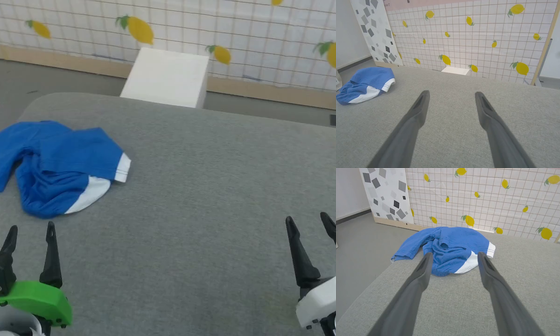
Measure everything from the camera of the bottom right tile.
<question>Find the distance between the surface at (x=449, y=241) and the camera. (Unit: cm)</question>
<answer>About 31.9 cm.</answer>
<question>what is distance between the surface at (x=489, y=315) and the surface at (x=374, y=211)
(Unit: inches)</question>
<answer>About 59.6 in.</answer>
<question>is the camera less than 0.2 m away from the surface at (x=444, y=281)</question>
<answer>Nope.</answer>
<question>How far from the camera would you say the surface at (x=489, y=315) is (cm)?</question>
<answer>About 20.7 cm.</answer>
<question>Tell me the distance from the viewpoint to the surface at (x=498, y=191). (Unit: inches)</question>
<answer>About 31.0 in.</answer>
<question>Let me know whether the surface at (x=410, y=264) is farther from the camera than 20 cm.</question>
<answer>Yep.</answer>
